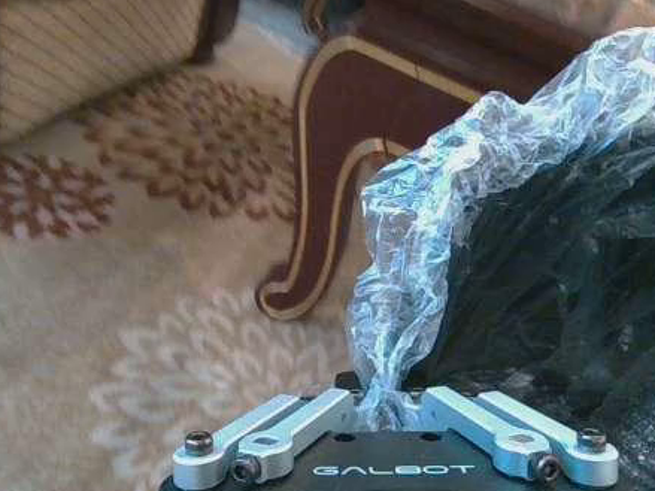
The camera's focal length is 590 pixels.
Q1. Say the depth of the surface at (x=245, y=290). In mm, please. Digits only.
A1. 917

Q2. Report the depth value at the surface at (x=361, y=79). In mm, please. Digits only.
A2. 660

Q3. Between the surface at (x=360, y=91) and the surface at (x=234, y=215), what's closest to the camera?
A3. surface at (x=360, y=91)

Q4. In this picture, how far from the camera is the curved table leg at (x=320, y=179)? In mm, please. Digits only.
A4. 747

